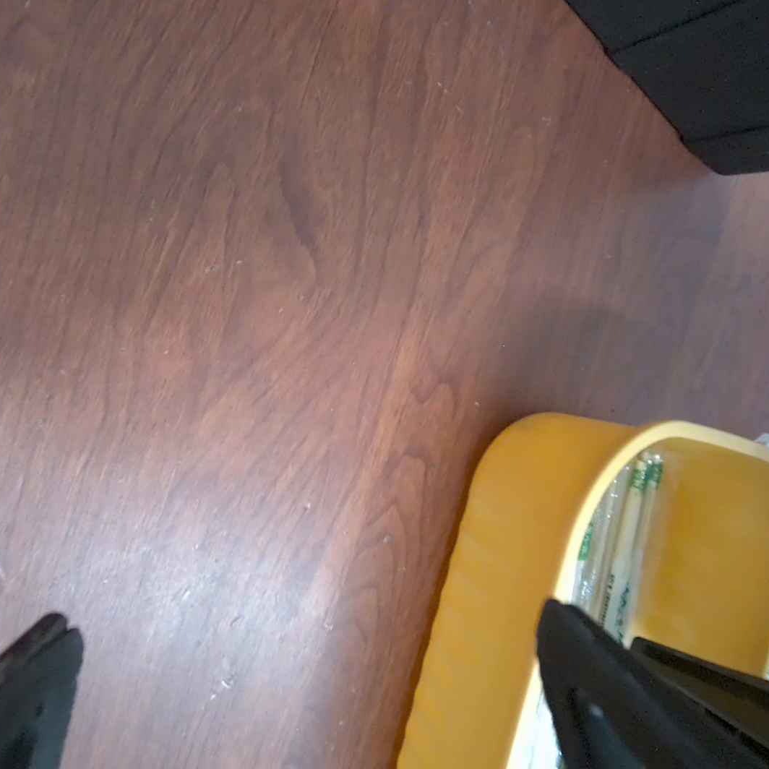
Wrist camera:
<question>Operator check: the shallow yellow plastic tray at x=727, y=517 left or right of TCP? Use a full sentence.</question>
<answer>To bring the tool in line with the shallow yellow plastic tray at x=727, y=517, nudge it right.</answer>
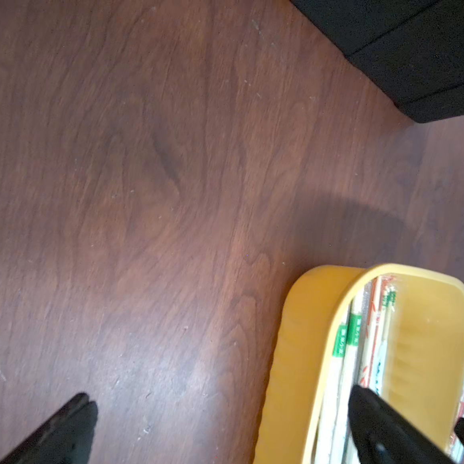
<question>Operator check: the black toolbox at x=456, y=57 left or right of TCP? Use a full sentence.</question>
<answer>To bring the tool in line with the black toolbox at x=456, y=57, nudge it right.</answer>
